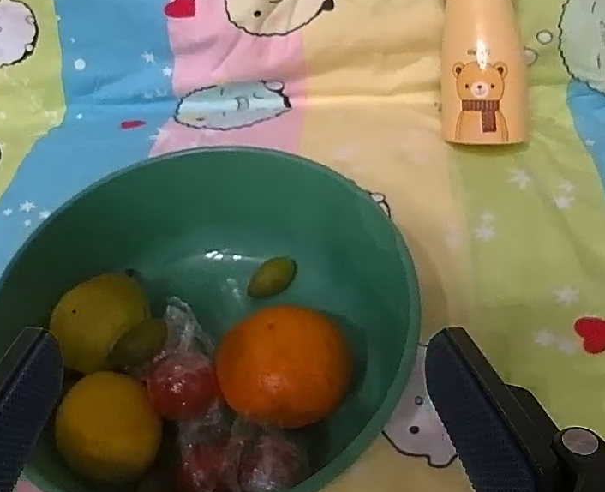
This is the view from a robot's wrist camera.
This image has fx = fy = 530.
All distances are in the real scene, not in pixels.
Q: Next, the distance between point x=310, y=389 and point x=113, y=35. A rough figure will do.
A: Approximately 37 cm.
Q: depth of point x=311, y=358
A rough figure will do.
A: Approximately 24 cm.
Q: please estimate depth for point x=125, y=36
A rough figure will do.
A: Approximately 43 cm.
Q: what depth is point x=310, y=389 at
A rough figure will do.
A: Approximately 23 cm.
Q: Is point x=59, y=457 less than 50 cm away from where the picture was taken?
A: Yes.
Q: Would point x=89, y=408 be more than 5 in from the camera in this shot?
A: Yes.
